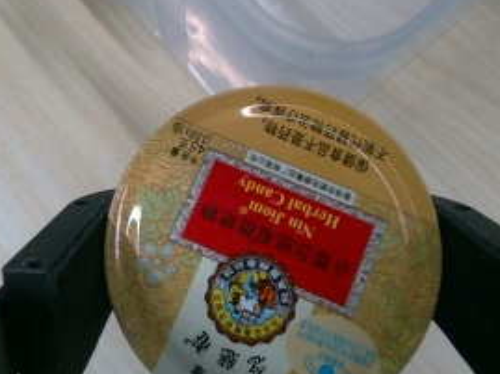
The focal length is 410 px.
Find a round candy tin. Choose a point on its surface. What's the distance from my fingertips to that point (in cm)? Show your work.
Where the fingertips would meet: at (256, 207), depth ≈ 11.2 cm
Round candy tin: at (276, 244), depth ≈ 7.8 cm
Forward = object depth − fingertip depth = 7.8 − 11.2 = -3.4 cm
Right of the fingertips ≈ 0.1 cm
Down from the fingertips ≈ 0.5 cm
Straight-line distance = √(forward² + right² + down²) = √((-3.4)² + 0.1² + 0.5²) = 3.4 cm
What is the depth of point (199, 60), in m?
0.230
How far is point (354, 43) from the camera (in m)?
0.239
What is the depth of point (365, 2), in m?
0.246
